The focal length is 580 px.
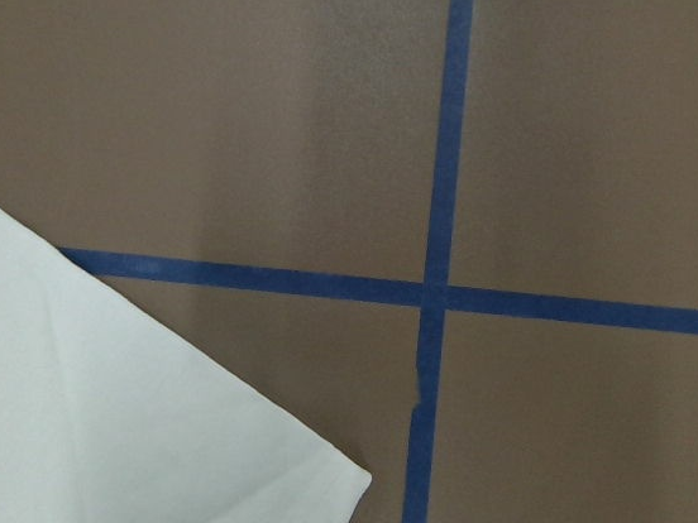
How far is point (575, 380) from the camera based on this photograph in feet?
0.778

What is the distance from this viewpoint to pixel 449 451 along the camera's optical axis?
0.235m

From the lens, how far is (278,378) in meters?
0.238

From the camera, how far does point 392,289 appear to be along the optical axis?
24.0 cm

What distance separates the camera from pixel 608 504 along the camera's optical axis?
0.233 m

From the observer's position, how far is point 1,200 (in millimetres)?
244

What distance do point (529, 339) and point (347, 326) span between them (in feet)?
0.242

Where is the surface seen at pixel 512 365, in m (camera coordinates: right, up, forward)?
(0.066, -0.042, 0.238)

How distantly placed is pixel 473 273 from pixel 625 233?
0.210 feet

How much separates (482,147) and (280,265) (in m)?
0.097

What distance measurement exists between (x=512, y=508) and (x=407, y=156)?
0.148 meters

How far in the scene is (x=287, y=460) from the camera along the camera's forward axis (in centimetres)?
23.4

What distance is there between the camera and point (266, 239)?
0.242 meters

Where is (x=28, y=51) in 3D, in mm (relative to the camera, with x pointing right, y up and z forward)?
(-139, 91, 249)

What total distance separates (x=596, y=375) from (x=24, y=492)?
9.30 inches

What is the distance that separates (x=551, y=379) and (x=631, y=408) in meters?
0.033

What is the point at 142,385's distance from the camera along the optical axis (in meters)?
0.237

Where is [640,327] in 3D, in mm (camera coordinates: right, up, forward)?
(117, -27, 239)
